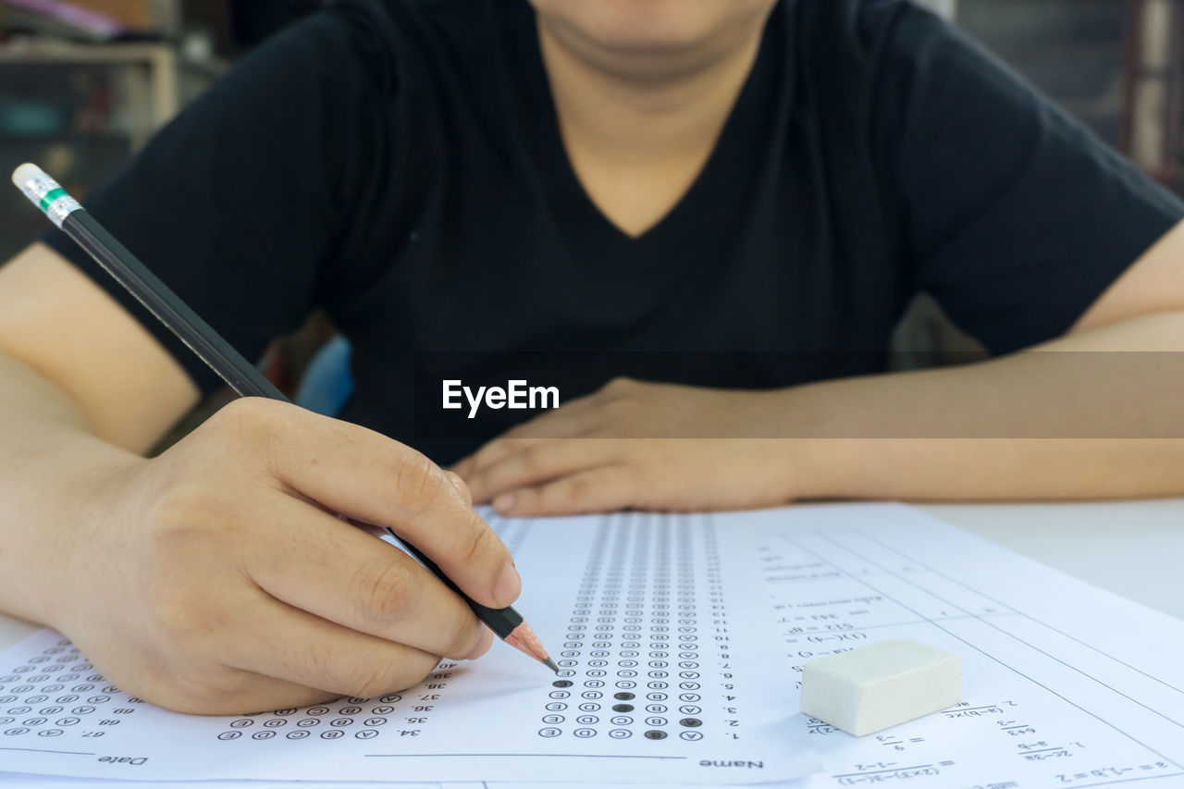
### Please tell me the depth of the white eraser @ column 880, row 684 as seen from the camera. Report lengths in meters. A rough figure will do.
I'd estimate 0.27 meters.

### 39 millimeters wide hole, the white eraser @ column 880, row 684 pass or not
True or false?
True

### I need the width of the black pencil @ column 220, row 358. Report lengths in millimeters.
Maybe 7 millimeters.

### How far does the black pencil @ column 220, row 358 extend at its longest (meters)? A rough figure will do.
Maybe 0.18 meters.

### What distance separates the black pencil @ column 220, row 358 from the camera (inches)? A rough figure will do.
About 12 inches.

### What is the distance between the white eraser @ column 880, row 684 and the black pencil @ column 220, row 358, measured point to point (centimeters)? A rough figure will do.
Best guess: 17 centimeters.

